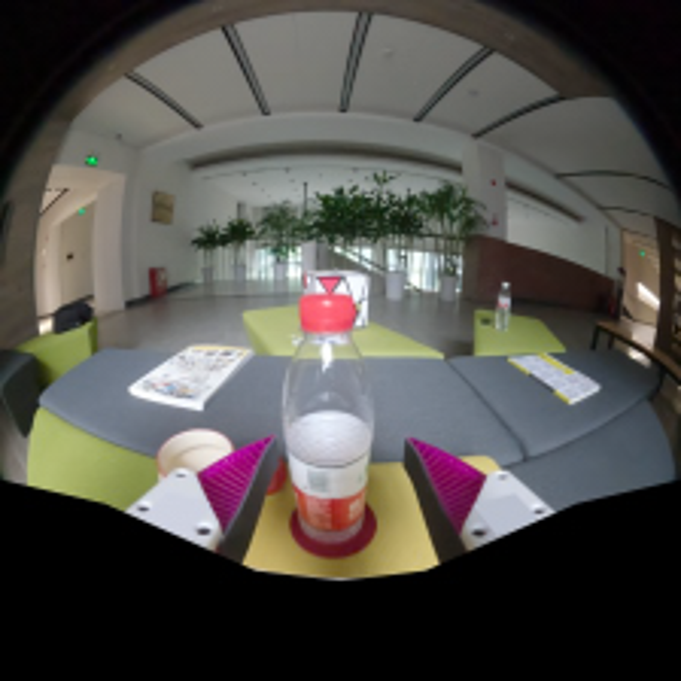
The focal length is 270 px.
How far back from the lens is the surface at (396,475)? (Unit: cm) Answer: 30.0 cm
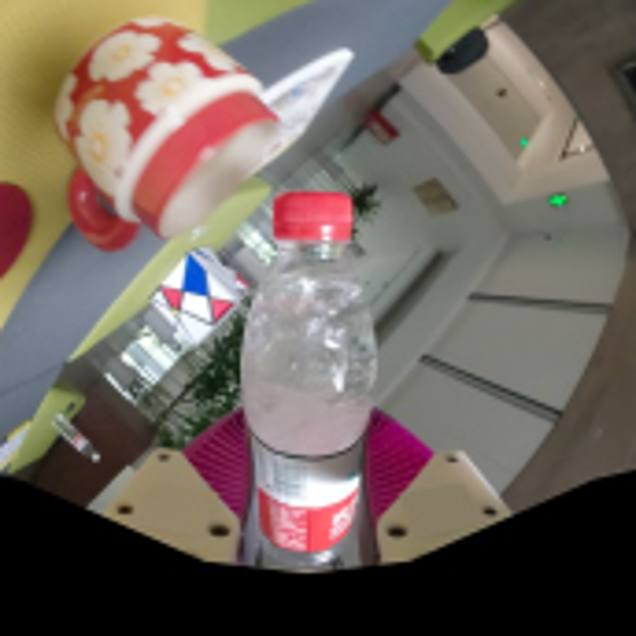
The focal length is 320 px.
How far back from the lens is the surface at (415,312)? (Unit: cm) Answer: 527.3 cm
